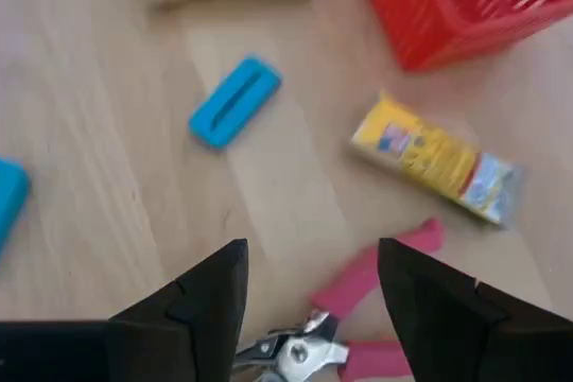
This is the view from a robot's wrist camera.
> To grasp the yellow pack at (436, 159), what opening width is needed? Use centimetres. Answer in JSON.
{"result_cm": 3.0}
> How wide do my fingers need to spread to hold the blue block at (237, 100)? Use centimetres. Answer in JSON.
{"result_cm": 2.4}
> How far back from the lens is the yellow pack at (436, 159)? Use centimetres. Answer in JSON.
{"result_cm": 17.4}
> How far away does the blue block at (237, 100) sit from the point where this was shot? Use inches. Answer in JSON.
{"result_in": 7.1}
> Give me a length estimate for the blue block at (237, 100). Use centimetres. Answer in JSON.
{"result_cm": 5.6}
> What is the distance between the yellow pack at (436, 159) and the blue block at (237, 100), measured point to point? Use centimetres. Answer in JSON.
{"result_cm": 10.7}
